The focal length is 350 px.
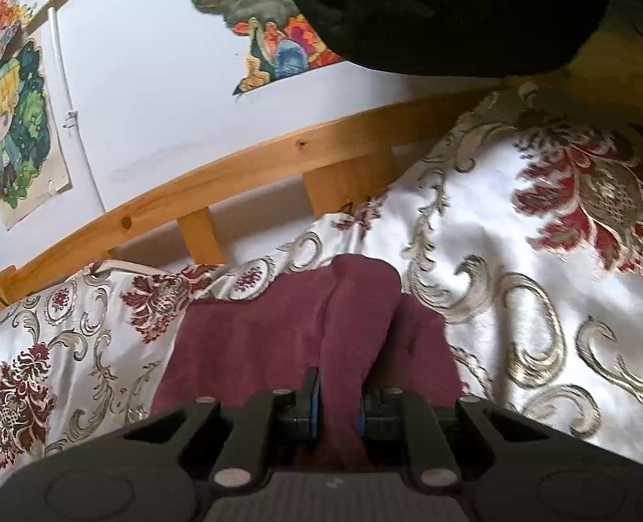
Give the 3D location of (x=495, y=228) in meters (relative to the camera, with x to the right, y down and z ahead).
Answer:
(0.124, -0.026, 0.229)

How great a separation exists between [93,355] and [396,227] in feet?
1.403

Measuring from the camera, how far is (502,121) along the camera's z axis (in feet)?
0.918

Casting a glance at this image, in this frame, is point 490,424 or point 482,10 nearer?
point 490,424

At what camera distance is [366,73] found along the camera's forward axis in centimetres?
45.6

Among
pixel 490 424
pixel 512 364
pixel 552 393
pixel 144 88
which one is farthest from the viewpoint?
pixel 144 88

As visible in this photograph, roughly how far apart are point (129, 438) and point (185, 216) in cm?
44.2

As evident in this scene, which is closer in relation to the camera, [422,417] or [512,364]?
[422,417]

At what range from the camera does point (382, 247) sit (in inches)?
12.57

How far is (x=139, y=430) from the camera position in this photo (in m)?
0.070

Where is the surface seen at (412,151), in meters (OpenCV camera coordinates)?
(0.116, -0.143, 0.428)

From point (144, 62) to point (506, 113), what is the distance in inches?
20.83

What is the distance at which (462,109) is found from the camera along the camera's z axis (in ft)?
1.322

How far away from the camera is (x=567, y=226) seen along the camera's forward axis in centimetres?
18.8

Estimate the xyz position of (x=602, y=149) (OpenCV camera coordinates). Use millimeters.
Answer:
(227, -99, 208)

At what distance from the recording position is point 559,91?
0.855ft

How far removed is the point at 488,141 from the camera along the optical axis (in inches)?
11.11

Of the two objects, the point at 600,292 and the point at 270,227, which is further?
the point at 270,227

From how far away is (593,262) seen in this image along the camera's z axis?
17.1 centimetres

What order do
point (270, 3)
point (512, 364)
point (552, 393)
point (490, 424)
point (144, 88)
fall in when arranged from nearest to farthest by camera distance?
point (490, 424)
point (552, 393)
point (512, 364)
point (270, 3)
point (144, 88)

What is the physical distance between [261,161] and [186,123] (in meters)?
0.166

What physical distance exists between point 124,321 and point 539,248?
0.491 meters

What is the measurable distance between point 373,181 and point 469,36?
10.54 inches
